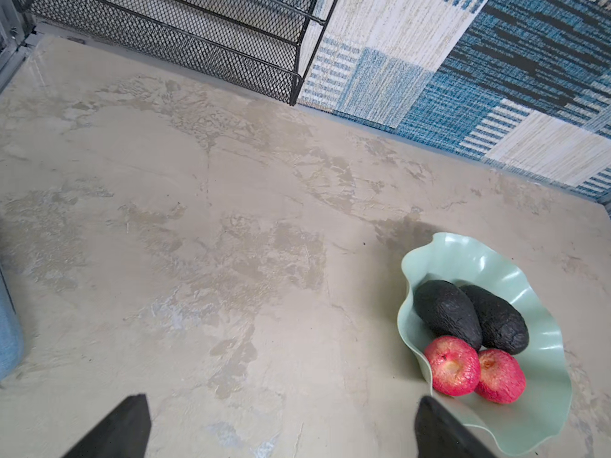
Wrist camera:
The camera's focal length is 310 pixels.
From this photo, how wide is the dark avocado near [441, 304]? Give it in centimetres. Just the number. 6
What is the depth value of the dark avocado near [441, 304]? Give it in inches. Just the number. 15
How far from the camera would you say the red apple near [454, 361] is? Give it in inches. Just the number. 13
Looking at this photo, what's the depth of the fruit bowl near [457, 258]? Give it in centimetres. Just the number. 41
